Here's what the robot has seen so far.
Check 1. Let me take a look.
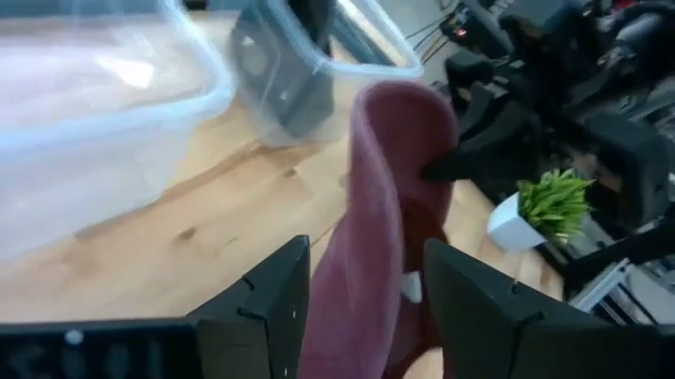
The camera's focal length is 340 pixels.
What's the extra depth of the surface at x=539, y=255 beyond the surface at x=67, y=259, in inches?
16 inches

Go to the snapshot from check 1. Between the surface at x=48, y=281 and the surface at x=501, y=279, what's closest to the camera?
the surface at x=501, y=279

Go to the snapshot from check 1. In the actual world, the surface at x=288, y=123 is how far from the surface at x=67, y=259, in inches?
10 inches

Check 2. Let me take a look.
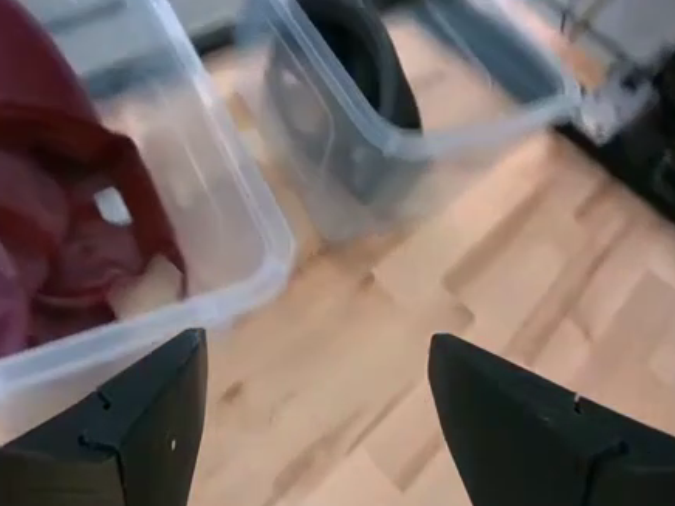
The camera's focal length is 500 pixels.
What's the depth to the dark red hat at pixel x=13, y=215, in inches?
12 inches

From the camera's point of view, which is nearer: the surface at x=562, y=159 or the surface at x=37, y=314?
the surface at x=37, y=314

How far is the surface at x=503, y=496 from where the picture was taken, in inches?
3 inches

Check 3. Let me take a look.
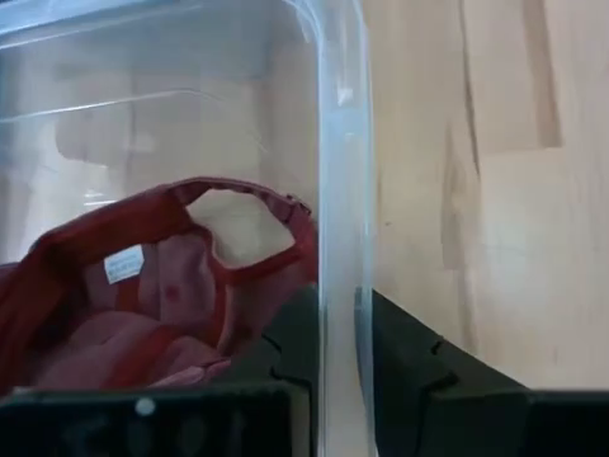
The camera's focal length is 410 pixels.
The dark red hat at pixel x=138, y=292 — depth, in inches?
9 inches

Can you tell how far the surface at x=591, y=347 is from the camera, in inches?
9 inches

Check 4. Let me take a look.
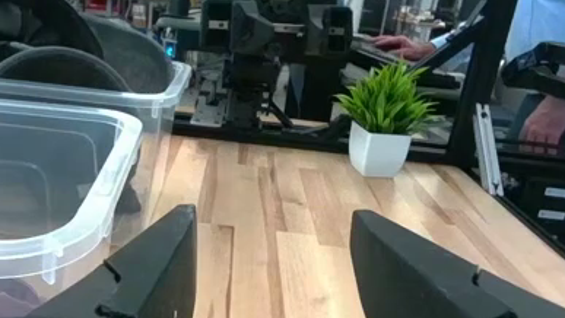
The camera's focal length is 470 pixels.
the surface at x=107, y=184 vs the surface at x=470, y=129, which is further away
the surface at x=470, y=129

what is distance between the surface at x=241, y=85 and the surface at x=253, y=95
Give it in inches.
1 inch

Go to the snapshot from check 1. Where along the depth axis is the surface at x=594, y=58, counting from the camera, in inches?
9 inches

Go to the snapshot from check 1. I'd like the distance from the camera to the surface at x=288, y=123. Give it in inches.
16 inches

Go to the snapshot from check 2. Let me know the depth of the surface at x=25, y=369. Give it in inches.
7 inches

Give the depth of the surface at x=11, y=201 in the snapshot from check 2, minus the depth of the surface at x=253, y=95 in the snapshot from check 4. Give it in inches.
-18 inches

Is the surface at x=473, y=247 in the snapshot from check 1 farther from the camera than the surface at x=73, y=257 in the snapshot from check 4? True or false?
true

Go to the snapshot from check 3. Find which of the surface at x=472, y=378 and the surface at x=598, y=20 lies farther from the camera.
the surface at x=598, y=20

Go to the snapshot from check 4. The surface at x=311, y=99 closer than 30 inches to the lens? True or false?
false

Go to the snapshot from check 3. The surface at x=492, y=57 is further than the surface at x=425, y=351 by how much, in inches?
8 inches

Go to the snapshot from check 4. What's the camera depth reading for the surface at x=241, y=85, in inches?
29 inches

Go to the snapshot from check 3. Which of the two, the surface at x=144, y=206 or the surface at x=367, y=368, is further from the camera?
the surface at x=144, y=206

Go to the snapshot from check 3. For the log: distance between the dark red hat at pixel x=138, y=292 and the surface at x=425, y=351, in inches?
8 inches

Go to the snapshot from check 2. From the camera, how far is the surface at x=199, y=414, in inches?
4 inches

